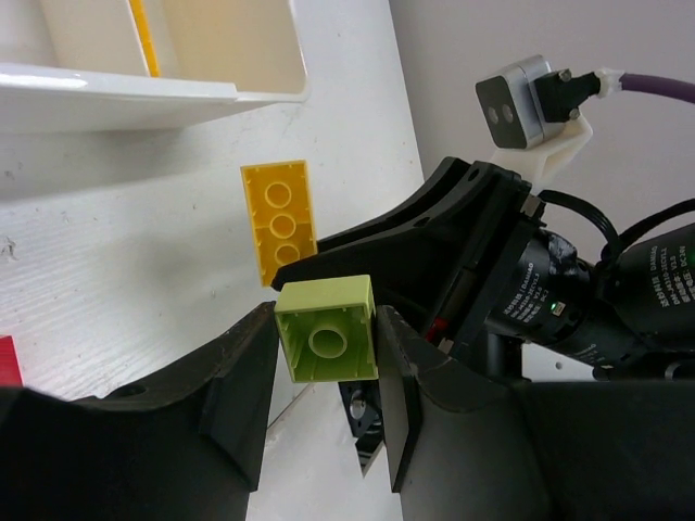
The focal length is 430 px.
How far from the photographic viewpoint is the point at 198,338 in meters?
0.278

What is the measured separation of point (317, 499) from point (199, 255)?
0.240 meters

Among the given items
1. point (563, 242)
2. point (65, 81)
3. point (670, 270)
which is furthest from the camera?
point (563, 242)

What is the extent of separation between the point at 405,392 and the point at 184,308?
8.85 inches

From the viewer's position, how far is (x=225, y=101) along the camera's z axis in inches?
7.64

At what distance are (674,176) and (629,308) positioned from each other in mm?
462

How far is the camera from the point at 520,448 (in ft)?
0.125

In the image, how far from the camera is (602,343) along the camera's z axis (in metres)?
0.231

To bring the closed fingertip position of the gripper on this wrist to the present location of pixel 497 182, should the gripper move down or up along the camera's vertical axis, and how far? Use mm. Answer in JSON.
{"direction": "up", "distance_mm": 55}

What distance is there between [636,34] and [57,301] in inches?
25.69

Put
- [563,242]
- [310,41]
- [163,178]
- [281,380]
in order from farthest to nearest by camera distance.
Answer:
[310,41], [281,380], [163,178], [563,242]

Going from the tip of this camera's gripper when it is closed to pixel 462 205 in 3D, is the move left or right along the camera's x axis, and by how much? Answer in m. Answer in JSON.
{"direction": "right", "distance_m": 0.058}

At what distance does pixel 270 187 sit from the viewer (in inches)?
8.13

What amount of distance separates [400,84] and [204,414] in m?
0.612

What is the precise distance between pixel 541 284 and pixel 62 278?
0.243 m

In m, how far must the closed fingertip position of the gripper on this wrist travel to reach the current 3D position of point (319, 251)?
0.092

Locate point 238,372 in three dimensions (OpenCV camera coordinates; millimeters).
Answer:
(-23, 22, 89)

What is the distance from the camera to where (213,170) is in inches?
11.78

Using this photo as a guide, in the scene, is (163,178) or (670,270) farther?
(163,178)

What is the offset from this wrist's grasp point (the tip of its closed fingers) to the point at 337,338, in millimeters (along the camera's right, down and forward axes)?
(1, 9, 1)

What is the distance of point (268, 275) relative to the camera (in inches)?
8.64

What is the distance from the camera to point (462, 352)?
0.701 feet

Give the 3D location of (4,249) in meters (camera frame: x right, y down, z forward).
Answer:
(-0.157, -0.008, 0.191)

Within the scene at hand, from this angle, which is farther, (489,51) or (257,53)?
(489,51)

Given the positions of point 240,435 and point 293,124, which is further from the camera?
point 293,124

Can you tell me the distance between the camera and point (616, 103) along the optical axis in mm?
545

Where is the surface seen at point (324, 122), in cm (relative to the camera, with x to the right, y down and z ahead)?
(-2.6, -14.5, 42.6)
